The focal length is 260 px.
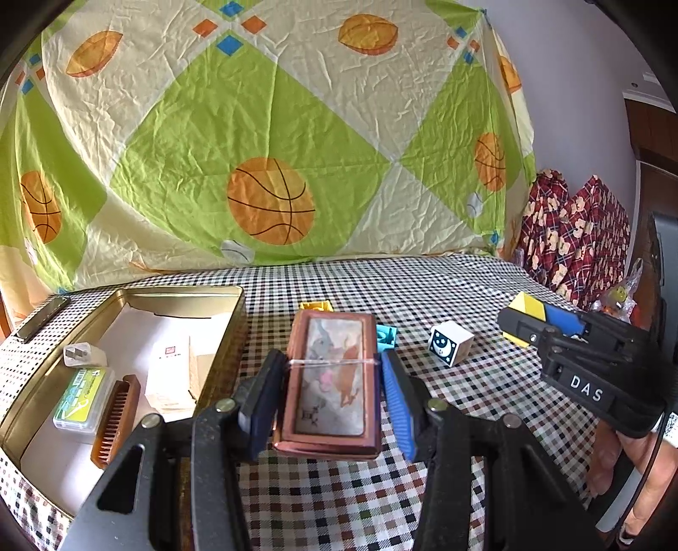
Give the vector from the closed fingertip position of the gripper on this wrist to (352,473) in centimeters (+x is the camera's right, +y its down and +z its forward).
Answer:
(1.5, 9.2, 1.5)

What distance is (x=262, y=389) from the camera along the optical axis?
0.09 metres

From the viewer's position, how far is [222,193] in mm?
389

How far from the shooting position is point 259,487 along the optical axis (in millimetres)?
128

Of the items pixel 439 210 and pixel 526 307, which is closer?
pixel 526 307

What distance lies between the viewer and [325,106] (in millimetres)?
377

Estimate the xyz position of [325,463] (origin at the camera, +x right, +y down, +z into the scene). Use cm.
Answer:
(-0.4, 12.2, 15.3)

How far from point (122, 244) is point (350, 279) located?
444mm

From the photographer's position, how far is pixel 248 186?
39.8 cm

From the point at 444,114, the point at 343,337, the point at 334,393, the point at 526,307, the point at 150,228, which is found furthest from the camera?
the point at 444,114

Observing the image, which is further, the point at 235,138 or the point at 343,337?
the point at 235,138

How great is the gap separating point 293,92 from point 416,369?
461 mm

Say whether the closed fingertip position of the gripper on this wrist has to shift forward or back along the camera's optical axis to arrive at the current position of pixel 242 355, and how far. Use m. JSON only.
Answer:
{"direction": "forward", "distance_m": 0.129}

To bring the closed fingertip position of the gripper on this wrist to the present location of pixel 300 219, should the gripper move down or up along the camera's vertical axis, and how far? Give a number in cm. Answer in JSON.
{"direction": "up", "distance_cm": 16.0}

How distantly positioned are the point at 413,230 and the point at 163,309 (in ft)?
1.63

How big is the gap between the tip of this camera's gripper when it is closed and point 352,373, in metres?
0.02

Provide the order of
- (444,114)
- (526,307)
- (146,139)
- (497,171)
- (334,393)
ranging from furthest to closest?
(497,171) > (444,114) > (146,139) > (526,307) > (334,393)

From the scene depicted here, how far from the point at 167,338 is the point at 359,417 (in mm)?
266

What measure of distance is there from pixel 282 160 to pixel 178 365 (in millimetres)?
356

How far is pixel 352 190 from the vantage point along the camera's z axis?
460 millimetres

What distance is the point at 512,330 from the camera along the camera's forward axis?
5.83 inches

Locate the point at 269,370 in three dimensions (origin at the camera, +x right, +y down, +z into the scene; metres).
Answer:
(-0.025, 0.032, 0.098)

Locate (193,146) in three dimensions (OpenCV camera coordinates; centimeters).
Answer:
(-22.7, -23.7, 33.6)

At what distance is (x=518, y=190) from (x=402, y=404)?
86.2cm

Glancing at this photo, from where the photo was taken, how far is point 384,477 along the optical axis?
142 mm

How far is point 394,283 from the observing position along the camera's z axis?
444 mm

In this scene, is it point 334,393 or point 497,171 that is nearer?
point 334,393
